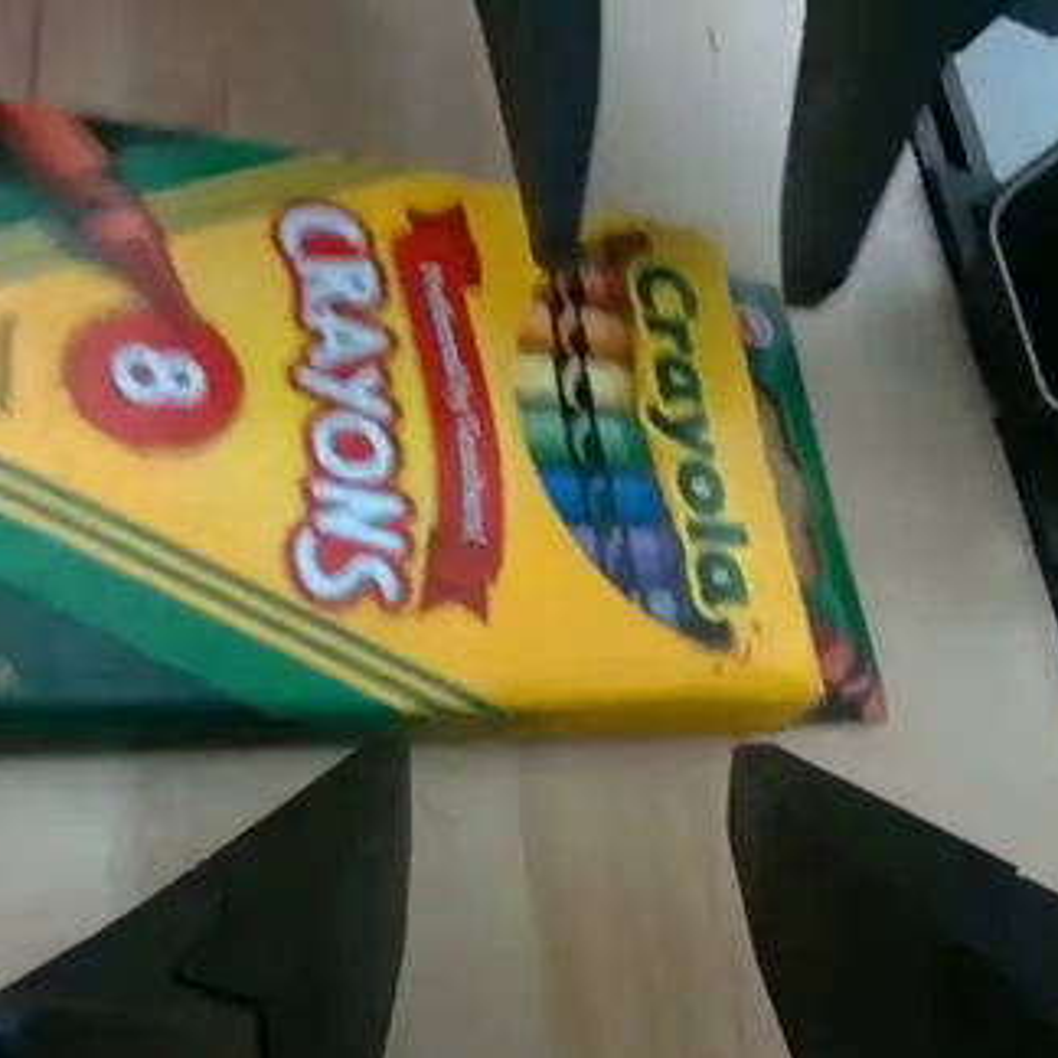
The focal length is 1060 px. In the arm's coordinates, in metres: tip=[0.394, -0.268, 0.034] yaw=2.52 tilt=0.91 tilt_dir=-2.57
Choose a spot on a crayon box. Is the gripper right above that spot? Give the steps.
Crayon box: at (370, 478)
Going straight down, the gripper lands at: (527, 804)
Error right in the image ≈ -0.024 m
Error up in the image ≈ 0.031 m
Image right, in the arm's axes = (cos(yaw), sin(yaw)) = (cos(2.52), sin(2.52)) = (-0.813, 0.582)
Image up, in the arm's axes = (-sin(yaw), cos(yaw)) = (-0.582, -0.813)
Move = error right × image right + error up × image up = -0.024 × (-0.813, 0.582) + 0.031 × (-0.582, -0.813) = (0.001, -0.039) m
New position = tip + move = (0.394, -0.268) + (0.001, -0.039) = (0.395, -0.307) m
Distance to move = √(0.001² + (-0.039)²) = 0.039 m
Lined up (within 0.02 m)? 0.039 ≥ 0.02, so no
